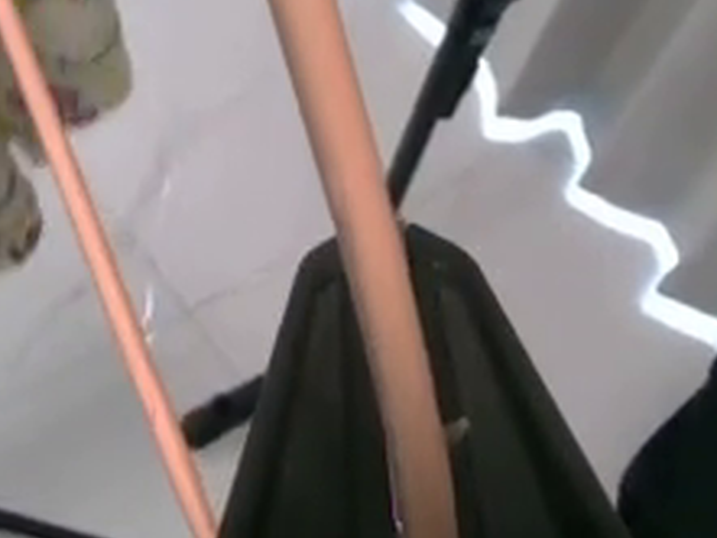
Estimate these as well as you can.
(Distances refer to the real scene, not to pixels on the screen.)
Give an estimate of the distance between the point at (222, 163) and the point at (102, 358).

0.34m.

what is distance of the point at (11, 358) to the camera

1.21m.

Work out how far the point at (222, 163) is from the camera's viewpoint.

1.43m.

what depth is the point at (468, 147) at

1.51m.

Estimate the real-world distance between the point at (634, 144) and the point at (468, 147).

0.23m.

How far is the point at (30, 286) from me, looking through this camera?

1.25m.

